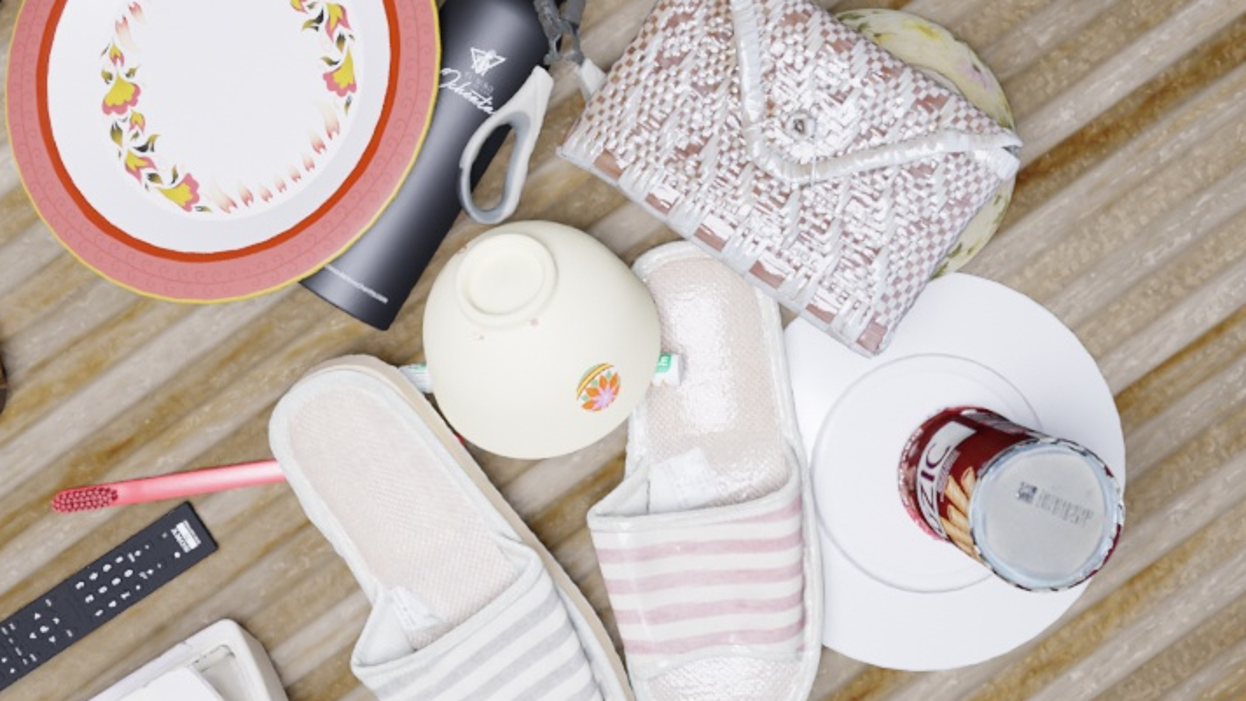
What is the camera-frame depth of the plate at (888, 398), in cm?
82.6
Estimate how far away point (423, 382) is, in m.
0.79
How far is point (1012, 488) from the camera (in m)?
0.72
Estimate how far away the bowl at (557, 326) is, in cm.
76.3
